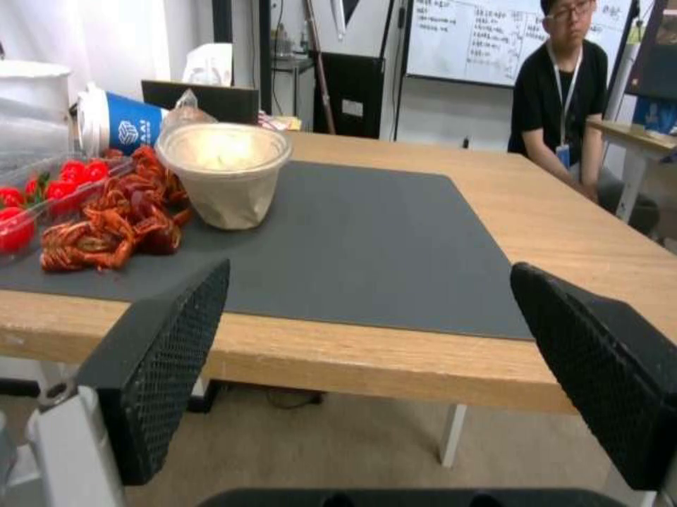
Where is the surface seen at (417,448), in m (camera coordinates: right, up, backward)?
(0.249, -0.476, -1.120)

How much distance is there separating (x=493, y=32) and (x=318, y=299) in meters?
2.683

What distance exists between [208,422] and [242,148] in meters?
0.887

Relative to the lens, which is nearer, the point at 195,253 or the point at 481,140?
the point at 195,253

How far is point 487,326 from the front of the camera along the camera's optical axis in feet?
0.874

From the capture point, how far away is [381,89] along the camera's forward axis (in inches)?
105.80

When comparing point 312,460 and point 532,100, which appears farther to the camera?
point 532,100

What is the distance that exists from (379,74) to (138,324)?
109.95 inches

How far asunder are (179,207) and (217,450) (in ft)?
2.733

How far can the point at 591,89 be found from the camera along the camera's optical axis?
1.510m

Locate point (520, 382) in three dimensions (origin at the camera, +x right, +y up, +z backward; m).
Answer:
(0.118, -0.063, -0.224)

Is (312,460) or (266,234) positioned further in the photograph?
(312,460)

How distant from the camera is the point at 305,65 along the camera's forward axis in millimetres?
2020

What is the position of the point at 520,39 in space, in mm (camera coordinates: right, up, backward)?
(1280, 1162, -2432)

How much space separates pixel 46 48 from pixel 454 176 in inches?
37.33

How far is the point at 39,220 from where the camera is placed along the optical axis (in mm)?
323

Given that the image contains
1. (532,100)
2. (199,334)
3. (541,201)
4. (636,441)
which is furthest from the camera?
(532,100)

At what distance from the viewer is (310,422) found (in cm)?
115.8

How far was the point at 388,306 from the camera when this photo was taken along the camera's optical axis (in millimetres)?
283

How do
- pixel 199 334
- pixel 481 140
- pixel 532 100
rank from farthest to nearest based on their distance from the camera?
pixel 481 140, pixel 532 100, pixel 199 334

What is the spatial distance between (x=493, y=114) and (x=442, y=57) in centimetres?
69.4

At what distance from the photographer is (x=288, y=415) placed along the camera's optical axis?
1173 mm

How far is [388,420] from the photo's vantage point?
47.25 inches
